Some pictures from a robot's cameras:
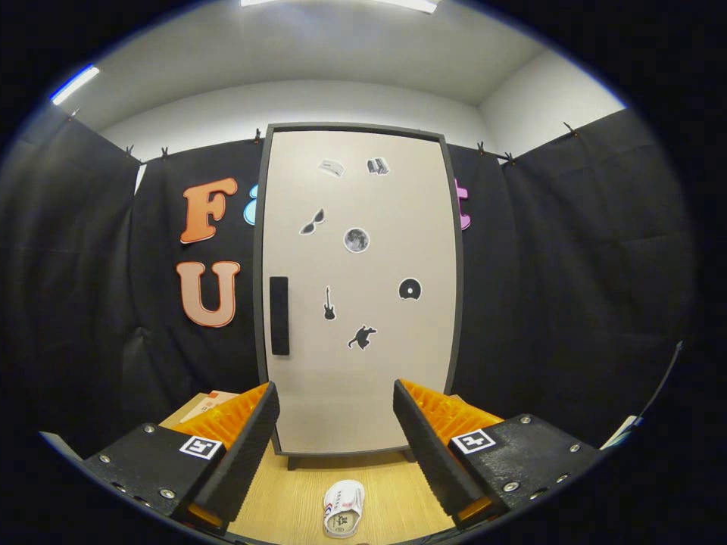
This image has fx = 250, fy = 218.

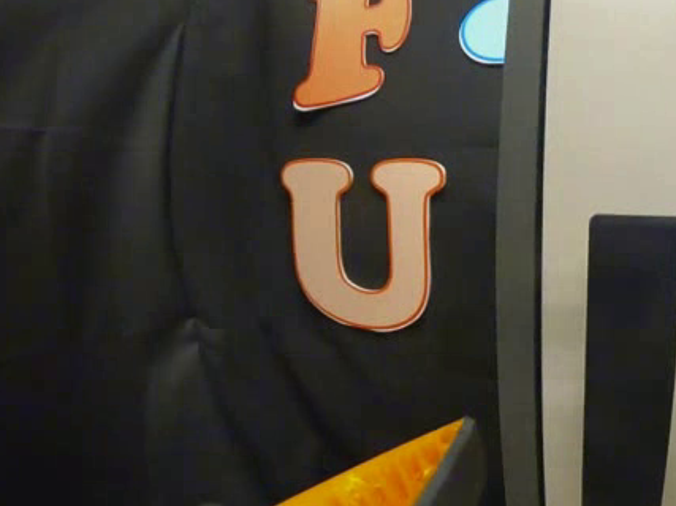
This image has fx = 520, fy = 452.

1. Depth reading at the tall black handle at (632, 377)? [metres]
0.149
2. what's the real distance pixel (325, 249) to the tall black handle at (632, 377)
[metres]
0.665
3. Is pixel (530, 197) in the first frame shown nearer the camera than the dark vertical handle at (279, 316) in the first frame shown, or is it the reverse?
dark vertical handle at (279, 316) in the first frame shown
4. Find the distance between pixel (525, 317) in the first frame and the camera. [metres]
1.010
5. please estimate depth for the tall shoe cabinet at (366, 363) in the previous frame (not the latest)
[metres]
0.403
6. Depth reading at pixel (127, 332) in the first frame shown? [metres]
0.632
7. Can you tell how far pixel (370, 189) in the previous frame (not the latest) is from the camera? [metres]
0.414
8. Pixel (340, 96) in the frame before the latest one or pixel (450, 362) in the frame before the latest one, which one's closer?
pixel (450, 362) in the frame before the latest one
